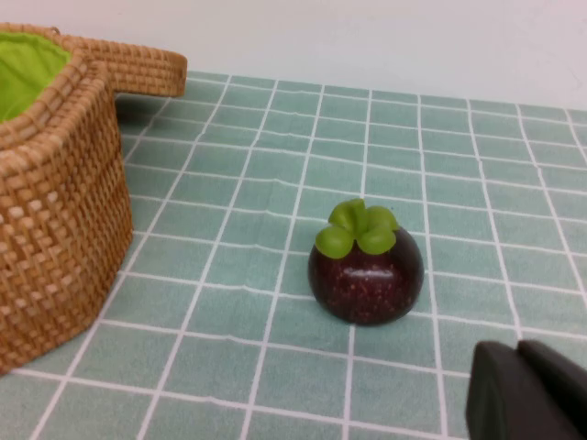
Please estimate how far the fruit at (x=366, y=266) lies from point (x=316, y=148). Answer in millimeters. Tell me briefly.
Answer:
Roughly 208 millimeters.
Tell me how far into the scene point (x=426, y=33) sits, measured from the camera. Answer in millimeters. Answer in a sentence.
Answer:
That's 525 millimeters.
Calculate the distance from point (x=426, y=33) to point (x=352, y=35). Answer in millimeters. Answer in a sentence.
Answer:
My estimate is 68 millimeters.
